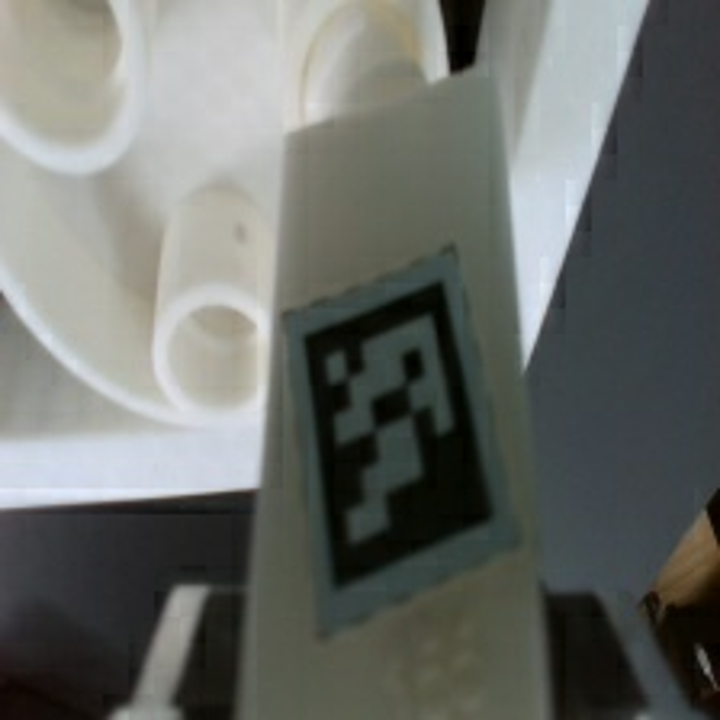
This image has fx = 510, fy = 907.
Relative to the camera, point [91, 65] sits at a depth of 108mm.
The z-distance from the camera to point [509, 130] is 114mm.
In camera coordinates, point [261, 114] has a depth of 124mm.
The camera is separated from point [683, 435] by 244mm.
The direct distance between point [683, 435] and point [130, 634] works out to 285mm.
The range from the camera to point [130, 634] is 270mm.
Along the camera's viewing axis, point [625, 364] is 211mm out.
